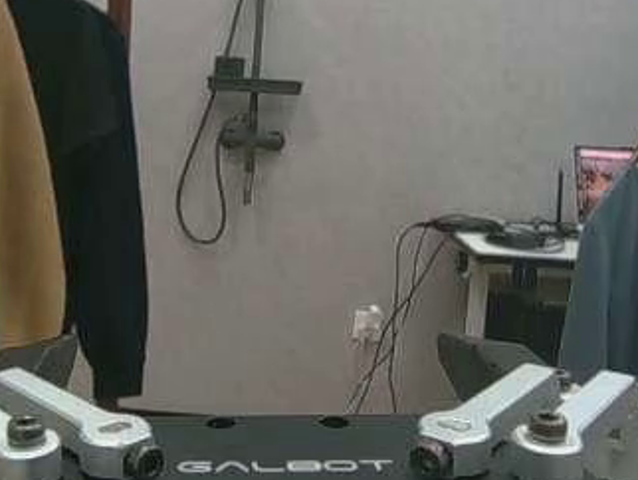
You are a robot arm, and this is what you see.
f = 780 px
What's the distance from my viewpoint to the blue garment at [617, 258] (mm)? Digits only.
1616
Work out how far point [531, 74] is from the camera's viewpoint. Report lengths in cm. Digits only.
231.9
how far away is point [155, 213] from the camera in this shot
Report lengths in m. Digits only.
2.319
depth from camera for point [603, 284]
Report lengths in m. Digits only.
1.591
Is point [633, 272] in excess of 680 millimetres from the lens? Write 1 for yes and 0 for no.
1
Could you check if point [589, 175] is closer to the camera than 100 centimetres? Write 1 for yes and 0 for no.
0
